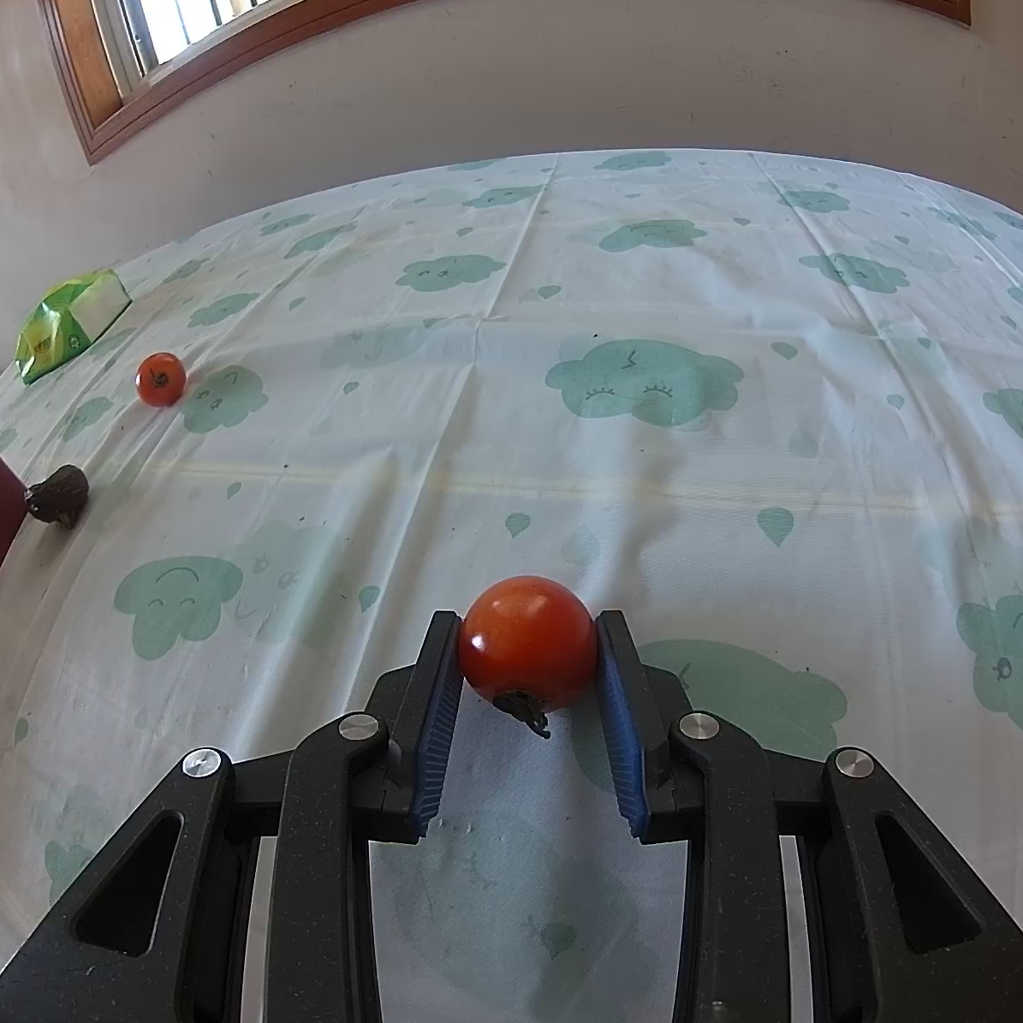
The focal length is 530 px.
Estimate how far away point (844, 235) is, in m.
0.261
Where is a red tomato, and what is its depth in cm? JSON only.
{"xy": [529, 642], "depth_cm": 10.6}
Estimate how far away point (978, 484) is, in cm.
13.4
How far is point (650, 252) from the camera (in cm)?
26.4
